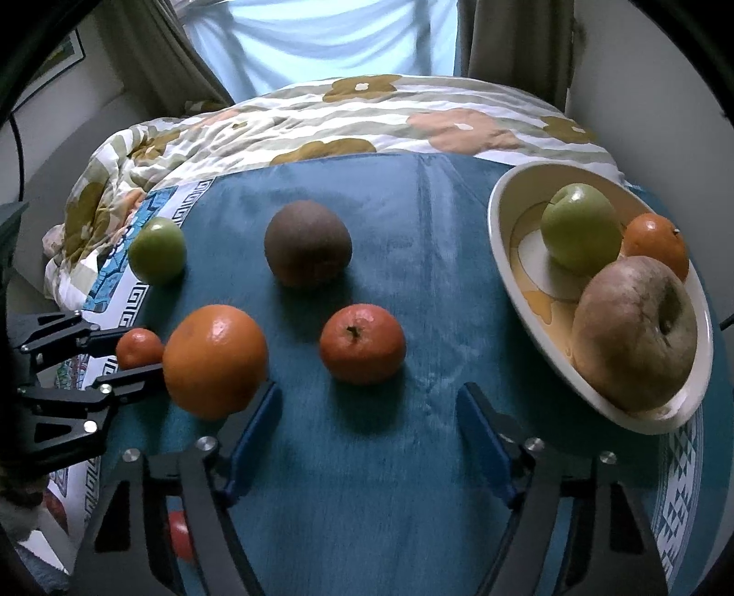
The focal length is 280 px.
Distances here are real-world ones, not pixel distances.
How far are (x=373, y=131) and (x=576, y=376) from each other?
0.679 meters

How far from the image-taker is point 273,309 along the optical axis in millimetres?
161

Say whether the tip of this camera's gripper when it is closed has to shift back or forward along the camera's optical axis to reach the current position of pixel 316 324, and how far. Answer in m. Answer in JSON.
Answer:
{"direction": "forward", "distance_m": 0.023}

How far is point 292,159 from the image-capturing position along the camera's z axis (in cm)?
57.2

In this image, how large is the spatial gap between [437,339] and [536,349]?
5.5 centimetres

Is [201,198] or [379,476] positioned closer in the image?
[379,476]

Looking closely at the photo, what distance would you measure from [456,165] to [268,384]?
0.221 meters

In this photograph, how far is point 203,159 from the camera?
67.9 cm

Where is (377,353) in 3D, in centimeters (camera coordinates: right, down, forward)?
(0.4, 1.7, 11.4)

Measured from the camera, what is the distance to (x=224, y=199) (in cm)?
22.7

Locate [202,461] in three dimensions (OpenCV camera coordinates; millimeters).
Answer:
(-46, 41, 60)

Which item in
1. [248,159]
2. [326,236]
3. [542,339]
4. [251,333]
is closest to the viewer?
[542,339]

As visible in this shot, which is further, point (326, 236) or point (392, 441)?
point (326, 236)

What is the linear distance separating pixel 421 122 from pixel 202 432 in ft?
2.459

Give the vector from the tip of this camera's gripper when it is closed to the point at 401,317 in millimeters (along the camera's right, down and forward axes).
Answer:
(17, -34, 19)

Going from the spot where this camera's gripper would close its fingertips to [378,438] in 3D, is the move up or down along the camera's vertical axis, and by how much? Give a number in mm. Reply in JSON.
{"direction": "down", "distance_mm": 21}

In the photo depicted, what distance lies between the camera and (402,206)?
19.0 centimetres

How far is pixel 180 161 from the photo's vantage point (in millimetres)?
702

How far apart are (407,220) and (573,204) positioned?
10.9 cm

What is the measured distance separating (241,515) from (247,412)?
0.244 feet

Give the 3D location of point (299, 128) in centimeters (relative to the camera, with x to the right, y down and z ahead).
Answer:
(-19.8, -53.8, 67.5)

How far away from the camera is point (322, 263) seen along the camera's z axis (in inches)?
5.54

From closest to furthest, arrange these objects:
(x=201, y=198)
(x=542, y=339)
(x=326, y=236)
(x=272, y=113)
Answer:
(x=542, y=339) → (x=326, y=236) → (x=201, y=198) → (x=272, y=113)

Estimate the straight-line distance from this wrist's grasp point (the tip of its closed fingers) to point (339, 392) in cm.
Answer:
1.5

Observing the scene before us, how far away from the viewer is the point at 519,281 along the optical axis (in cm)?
14.4

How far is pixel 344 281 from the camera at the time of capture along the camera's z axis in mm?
164

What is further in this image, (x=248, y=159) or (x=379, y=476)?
(x=248, y=159)
